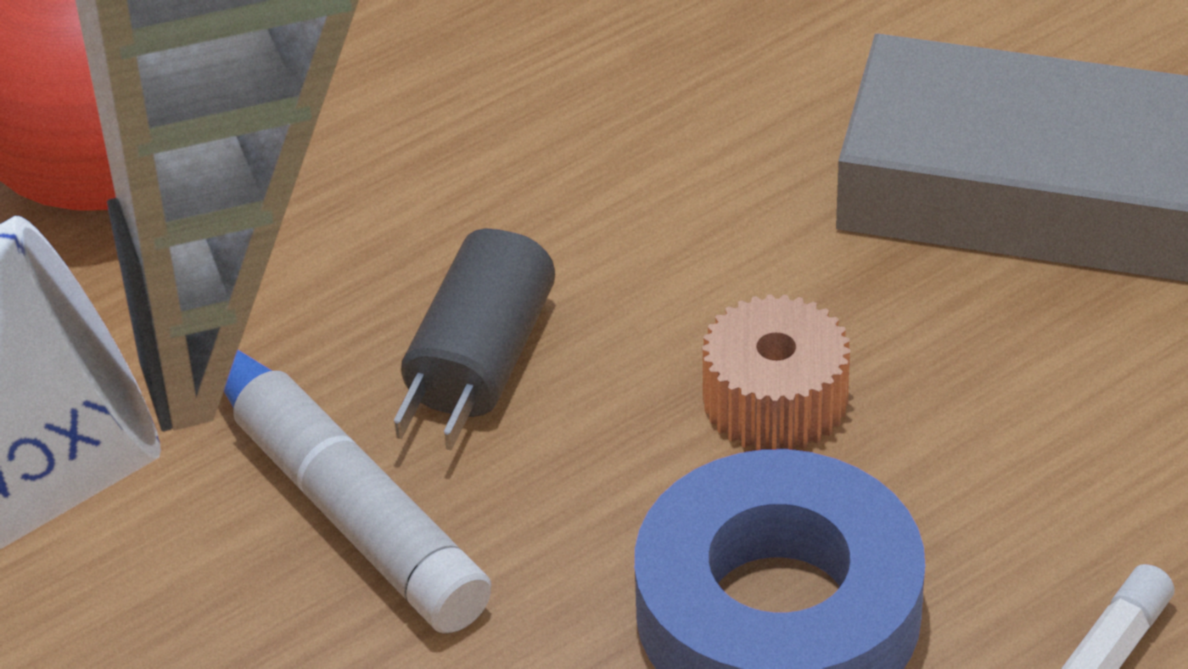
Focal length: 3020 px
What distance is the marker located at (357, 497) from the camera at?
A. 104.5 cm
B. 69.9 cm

B. 69.9 cm

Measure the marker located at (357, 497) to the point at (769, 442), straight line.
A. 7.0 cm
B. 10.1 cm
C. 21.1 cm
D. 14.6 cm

B. 10.1 cm

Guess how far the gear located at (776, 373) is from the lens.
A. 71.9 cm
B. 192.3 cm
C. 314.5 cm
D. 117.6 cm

A. 71.9 cm

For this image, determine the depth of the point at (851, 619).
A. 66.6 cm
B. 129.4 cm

A. 66.6 cm

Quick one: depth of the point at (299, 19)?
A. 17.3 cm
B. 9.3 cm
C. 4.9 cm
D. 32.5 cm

D. 32.5 cm

